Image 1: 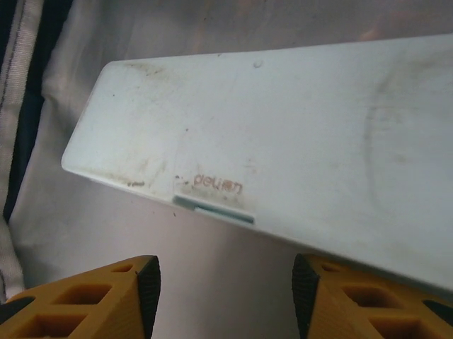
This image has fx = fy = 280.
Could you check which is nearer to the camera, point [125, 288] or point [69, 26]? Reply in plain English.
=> That would be point [125, 288].
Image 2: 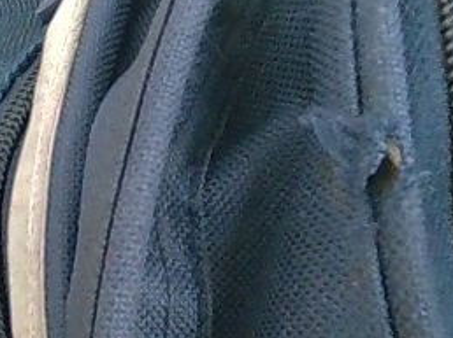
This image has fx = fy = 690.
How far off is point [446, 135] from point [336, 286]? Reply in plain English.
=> I'd say 0.024 meters.
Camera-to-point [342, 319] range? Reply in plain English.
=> Estimated at 0.086 meters.
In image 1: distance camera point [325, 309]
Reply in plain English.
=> I'd estimate 0.066 meters.
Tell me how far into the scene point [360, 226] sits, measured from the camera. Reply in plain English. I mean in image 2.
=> That's 0.087 meters.
